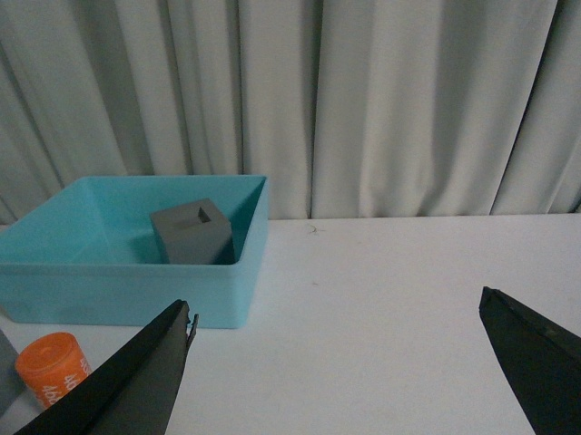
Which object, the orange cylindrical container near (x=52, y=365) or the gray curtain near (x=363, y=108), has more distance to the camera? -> My answer is the gray curtain.
